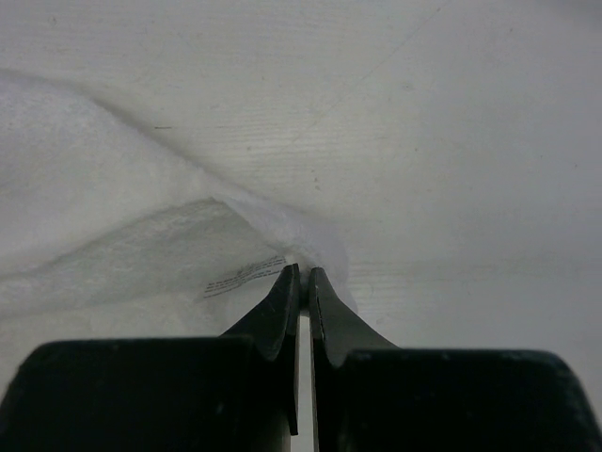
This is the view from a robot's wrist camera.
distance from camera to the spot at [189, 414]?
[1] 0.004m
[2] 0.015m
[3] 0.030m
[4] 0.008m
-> [3]
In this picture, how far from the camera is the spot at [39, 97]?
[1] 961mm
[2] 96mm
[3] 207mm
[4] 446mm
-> [3]
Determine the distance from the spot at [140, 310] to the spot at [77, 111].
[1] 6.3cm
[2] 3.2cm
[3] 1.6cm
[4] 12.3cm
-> [4]
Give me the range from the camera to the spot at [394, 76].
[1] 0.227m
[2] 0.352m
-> [1]
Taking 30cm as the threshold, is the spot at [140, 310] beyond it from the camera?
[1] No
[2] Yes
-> [1]
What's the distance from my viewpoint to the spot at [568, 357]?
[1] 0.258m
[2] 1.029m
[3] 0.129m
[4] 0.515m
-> [1]
